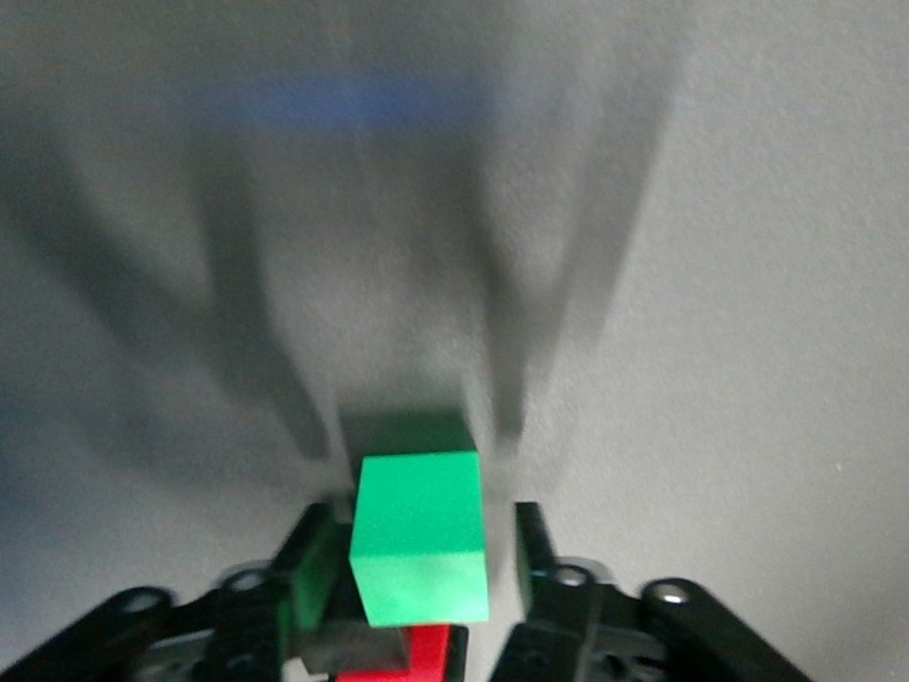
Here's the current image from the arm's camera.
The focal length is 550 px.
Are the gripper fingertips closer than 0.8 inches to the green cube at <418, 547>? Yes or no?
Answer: no
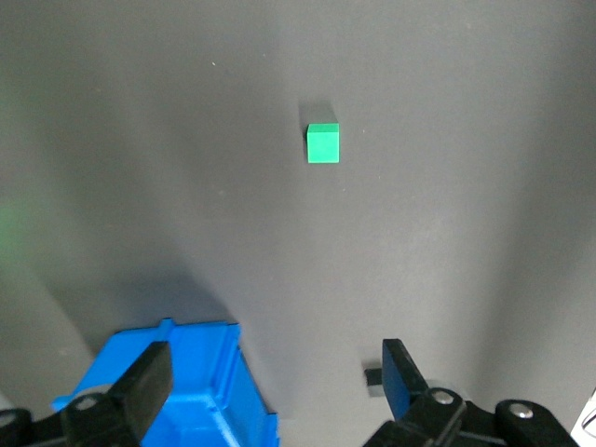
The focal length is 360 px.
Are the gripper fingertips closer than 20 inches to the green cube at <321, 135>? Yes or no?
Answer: yes
